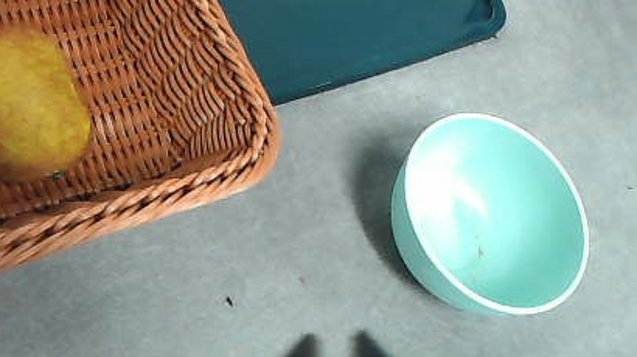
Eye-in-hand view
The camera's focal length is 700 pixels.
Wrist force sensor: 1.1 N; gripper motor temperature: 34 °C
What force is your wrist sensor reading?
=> 1.1 N
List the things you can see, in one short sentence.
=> I can see a woven basket with a yellow object in it, a light turquoise bowl and a flat dark teal item.
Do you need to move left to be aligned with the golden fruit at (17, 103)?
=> Yes.
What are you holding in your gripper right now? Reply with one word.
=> Nothing
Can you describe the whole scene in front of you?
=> I'm looking down at a grey surface with a brown woven basket on the left that has a yellow object in it, partly out of view. A pale turquoise bowl sits tilted on the right, and part of a flat, dark teal object shows at the top. The dark, blurry tips at the bottom edge look like my gripper.
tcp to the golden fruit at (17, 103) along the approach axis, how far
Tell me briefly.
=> 194 millimeters along the approach axis.
